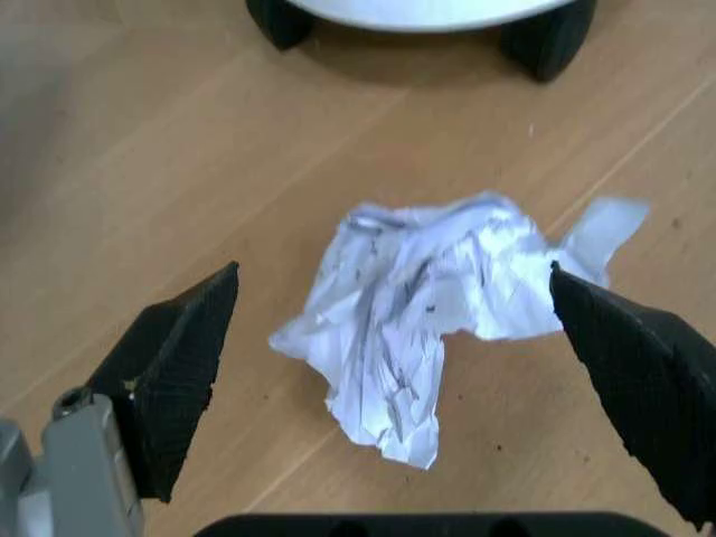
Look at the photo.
> Which is nearer to us in this shot, point <380, 196> or point <691, 427>? Answer in a sentence.
Looking at point <380, 196> and point <691, 427>, the camera sits closer to point <691, 427>.
> Give me the direct distance from point <672, 461> to point <110, 280>. Answer in a sentence.
distance from point <672, 461> to point <110, 280> is roughly 29.9 centimetres
> Check whether the distance from the camera to point <672, 461> exceeds 4 centimetres.
yes
> Please estimate how far point <546, 481> lies from point <680, 376>. Answer in a sentence.
The distance from point <546, 481> to point <680, 376> is 11.5 centimetres.
> Depth-wise, point <680, 376> or point <110, 280>: which comes first? Answer in a sentence.
Checking point <680, 376> against point <110, 280>, the one with less depth is point <680, 376>.
> Give me the depth of point <177, 319>. Answer in a sentence.
The z-distance from the camera to point <177, 319> is 8.7 centimetres.
> i need the depth for point <546, 481>
Answer in a sentence.
Along the camera's viewing axis, point <546, 481> is 17.0 centimetres out.
> I want to know how far point <177, 319> is from point <380, 196>. Answer in a sentence.
The distance from point <177, 319> to point <380, 196> is 17.6 centimetres.
